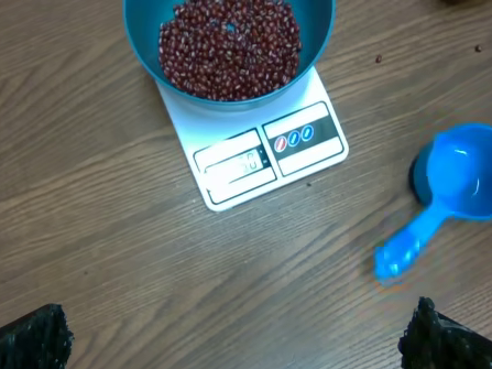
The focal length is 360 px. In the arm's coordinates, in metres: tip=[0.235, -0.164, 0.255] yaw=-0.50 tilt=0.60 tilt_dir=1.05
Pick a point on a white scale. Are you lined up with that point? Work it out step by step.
White scale: at (265, 154)
Where the gripper would land, going straight down: (239, 271)
Error right in the image ≈ 0.025 m
Error up in the image ≈ 0.115 m
Image right, in the arm's axes = (cos(yaw), sin(yaw)) = (cos(-0.50), sin(-0.50)) = (0.878, -0.479)
Image up, in the arm's axes = (-sin(yaw), cos(yaw)) = (0.479, 0.878)
Move = error right × image right + error up × image up = 0.025 × (0.878, -0.479) + 0.115 × (0.479, 0.878) = (0.077, 0.089) m
New position = tip + move = (0.235, -0.164) + (0.077, 0.089) = (0.312, -0.075) m
Length of the move = √(0.077² + 0.089²) = 0.118 m
Lined up (within 0.02 m)? 0.118 ≥ 0.02, so no
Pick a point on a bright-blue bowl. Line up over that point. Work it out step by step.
Bright-blue bowl: at (143, 61)
Where the gripper would land, going straight down: (239, 271)
Error right in the image ≈ -0.075 m
Error up in the image ≈ 0.164 m
Image right, in the arm's axes = (cos(yaw), sin(yaw)) = (cos(-0.50), sin(-0.50)) = (0.878, -0.479)
Image up, in the arm's axes = (-sin(yaw), cos(yaw)) = (0.479, 0.878)
Move = error right × image right + error up × image up = -0.075 × (0.878, -0.479) + 0.164 × (0.479, 0.878) = (0.013, 0.180) m
New position = tip + move = (0.235, -0.164) + (0.013, 0.180) = (0.248, 0.016) m
Length of the move = √(0.013² + 0.180²) = 0.180 m
Lined up before moving (within 0.02 m)? 0.180 ≥ 0.02, so no
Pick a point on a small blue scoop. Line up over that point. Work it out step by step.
Small blue scoop: at (469, 176)
Where the gripper would land, going straight down: (239, 271)
Error right in the image ≈ 0.233 m
Error up in the image ≈ 0.097 m
Image right, in the arm's axes = (cos(yaw), sin(yaw)) = (cos(-0.50), sin(-0.50)) = (0.878, -0.479)
Image up, in the arm's axes = (-sin(yaw), cos(yaw)) = (0.479, 0.878)
Move = error right × image right + error up × image up = 0.233 × (0.878, -0.479) + 0.097 × (0.479, 0.878) = (0.251, -0.026) m
New position = tip + move = (0.235, -0.164) + (0.251, -0.026) = (0.486, -0.190) m
Length of the move = √(0.251² + (-0.026)²) = 0.252 m
Lined up before moving (within 0.02 m)? 0.252 ≥ 0.02, so no
